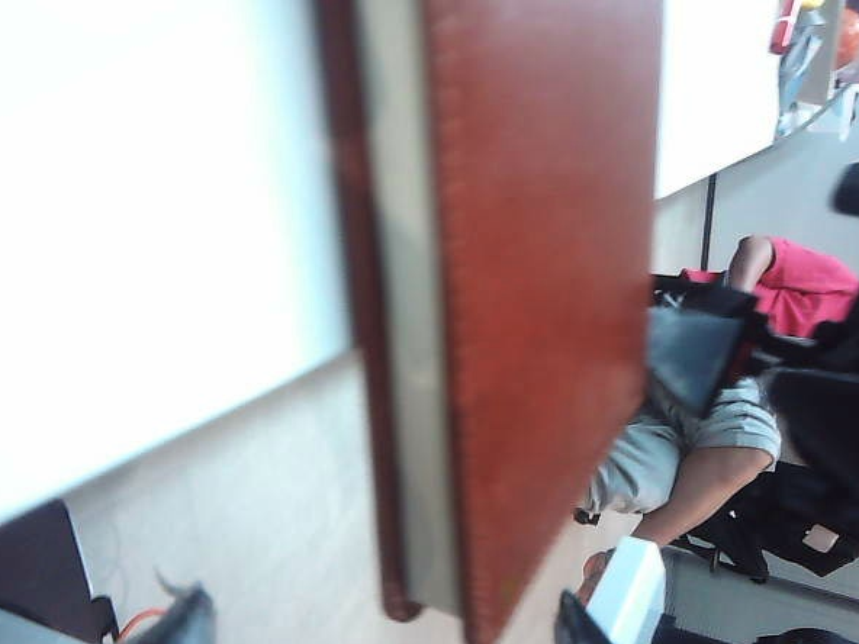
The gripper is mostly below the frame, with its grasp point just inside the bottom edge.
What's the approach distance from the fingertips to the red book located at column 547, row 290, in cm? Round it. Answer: 6 centimetres
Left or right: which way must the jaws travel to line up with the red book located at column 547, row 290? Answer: right
